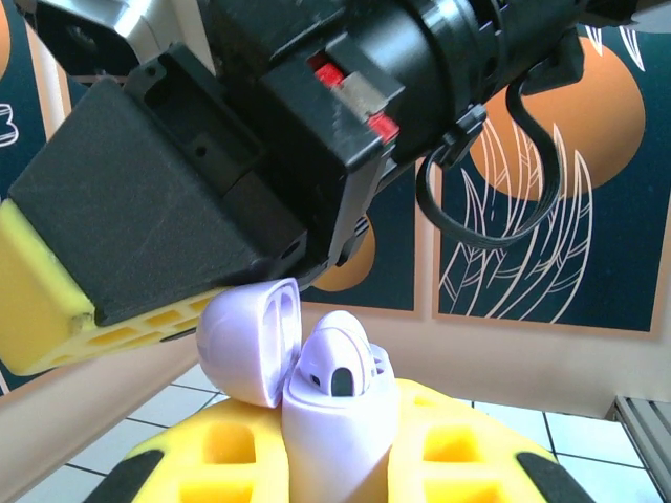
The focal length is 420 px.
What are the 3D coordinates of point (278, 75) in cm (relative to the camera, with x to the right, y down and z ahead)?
(-1.0, -3.3, 7.6)

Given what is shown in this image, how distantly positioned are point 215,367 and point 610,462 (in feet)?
2.026

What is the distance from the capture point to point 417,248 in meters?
0.699

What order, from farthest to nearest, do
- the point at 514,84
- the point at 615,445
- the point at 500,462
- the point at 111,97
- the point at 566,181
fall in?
1. the point at 566,181
2. the point at 615,445
3. the point at 514,84
4. the point at 111,97
5. the point at 500,462

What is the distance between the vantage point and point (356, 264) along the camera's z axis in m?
0.741

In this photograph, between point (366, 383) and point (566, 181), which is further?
point (566, 181)

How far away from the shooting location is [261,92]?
8.0 centimetres

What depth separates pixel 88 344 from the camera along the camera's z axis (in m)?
0.093

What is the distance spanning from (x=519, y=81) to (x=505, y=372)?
2.121ft

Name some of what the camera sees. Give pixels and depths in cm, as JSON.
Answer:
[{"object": "lilac charging case", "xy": [338, 430], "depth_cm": 6.3}, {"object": "lilac earbud", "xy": [336, 362], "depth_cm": 6.9}]

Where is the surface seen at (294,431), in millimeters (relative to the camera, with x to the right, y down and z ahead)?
(-6, 28, 66)

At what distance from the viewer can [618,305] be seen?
616 millimetres

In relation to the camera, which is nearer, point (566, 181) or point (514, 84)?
point (514, 84)

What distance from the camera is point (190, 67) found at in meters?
0.101

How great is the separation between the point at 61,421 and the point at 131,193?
2.049ft

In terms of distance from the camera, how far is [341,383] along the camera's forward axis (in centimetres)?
6.8

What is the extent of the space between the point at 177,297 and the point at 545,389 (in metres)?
0.737

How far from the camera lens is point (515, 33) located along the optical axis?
12.1 centimetres
